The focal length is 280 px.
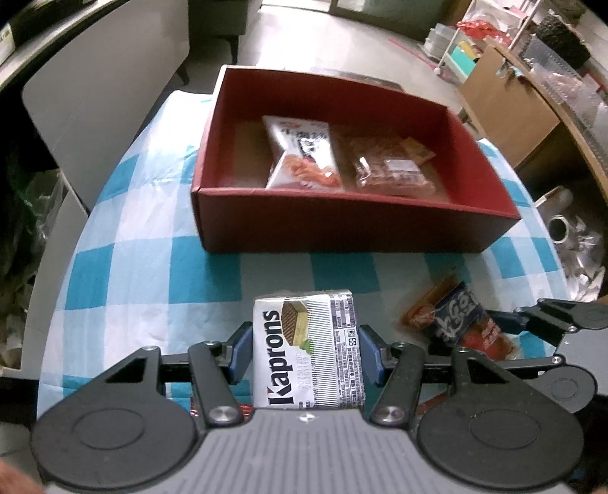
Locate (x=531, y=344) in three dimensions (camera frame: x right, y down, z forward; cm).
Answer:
(25.8, 9.2, 23.7)

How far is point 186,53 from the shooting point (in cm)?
58.0

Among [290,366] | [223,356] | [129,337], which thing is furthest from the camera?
[129,337]

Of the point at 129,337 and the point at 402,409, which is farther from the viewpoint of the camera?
the point at 129,337

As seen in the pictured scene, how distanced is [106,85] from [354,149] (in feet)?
1.30

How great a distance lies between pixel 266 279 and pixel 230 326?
0.04m

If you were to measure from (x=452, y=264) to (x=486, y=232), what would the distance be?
1.91 inches

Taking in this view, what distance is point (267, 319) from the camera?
0.454 ft

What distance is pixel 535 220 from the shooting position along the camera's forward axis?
33.1 cm

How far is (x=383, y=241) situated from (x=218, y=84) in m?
0.20

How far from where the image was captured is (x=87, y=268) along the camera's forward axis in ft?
0.62

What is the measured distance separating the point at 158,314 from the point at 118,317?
0.111 ft

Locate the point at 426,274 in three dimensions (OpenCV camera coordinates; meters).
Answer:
(0.110, 0.010, 0.241)

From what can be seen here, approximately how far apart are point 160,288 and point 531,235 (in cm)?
45.9

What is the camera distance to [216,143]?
0.20 m

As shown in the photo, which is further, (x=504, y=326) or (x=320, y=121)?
(x=320, y=121)

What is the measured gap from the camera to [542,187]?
0.57 metres

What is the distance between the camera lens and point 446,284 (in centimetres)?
21.4

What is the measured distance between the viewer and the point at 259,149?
26.7 centimetres

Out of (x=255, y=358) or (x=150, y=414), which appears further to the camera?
(x=255, y=358)

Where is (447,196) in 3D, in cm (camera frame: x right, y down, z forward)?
(17.0, -8.1, 30.1)

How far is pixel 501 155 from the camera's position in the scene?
0.41m

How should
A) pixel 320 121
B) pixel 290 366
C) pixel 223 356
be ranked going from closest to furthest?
pixel 223 356 < pixel 290 366 < pixel 320 121
